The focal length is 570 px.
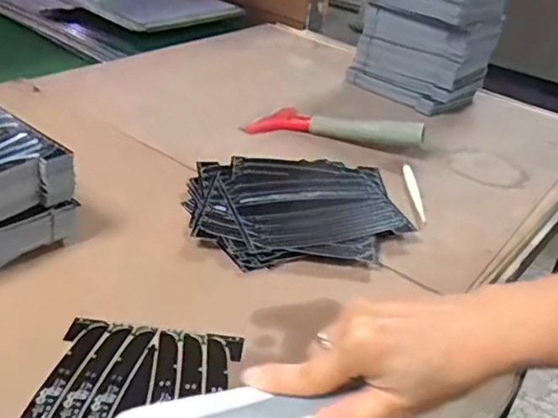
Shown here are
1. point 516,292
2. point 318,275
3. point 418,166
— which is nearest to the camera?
point 516,292

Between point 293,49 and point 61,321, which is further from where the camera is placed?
point 293,49

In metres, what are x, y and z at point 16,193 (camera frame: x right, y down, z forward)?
(-0.197, -0.012, 0.435)

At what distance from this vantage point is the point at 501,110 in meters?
0.827

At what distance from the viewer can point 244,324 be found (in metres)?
0.421

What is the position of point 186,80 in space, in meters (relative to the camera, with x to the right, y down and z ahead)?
(-0.129, -0.180, 0.808)

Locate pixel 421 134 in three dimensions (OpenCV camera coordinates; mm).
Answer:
(165, -86, 662)

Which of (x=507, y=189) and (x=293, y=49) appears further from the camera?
(x=293, y=49)

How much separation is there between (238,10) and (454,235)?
0.786m

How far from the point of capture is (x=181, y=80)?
0.805 meters

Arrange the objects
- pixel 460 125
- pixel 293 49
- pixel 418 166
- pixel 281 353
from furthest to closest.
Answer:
1. pixel 293 49
2. pixel 460 125
3. pixel 418 166
4. pixel 281 353

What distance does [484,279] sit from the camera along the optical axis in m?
0.500

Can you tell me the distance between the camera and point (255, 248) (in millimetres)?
482

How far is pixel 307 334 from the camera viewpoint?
42.1 cm

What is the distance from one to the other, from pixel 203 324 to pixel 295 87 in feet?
1.677

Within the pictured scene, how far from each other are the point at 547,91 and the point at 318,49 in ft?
2.917

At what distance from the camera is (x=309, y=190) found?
56.0cm

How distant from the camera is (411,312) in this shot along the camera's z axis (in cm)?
31.7

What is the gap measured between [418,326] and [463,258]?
23.0cm

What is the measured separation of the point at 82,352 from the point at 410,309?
21.7cm

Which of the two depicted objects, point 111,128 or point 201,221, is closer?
point 201,221

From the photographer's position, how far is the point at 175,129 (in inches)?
27.36

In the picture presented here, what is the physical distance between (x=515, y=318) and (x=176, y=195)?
361 millimetres
